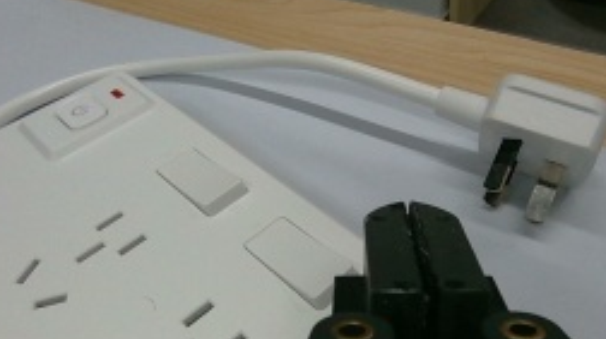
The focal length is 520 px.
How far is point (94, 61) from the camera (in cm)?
25.2
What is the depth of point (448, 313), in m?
0.08
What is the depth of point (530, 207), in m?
0.16
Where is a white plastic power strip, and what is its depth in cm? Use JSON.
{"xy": [131, 263], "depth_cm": 13.4}
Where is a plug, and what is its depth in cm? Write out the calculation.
Position in the image: (544, 123)
Opposite edges: (481, 126), (591, 169)
Span in the image = sqrt((591 - 481)^2 + (169 - 126)^2) = 118 px
Real span ≈ 3.5 cm
Distance from the camera = focal length * real span / span in the image = 520 * 3.5 / 118 = 15.4 cm
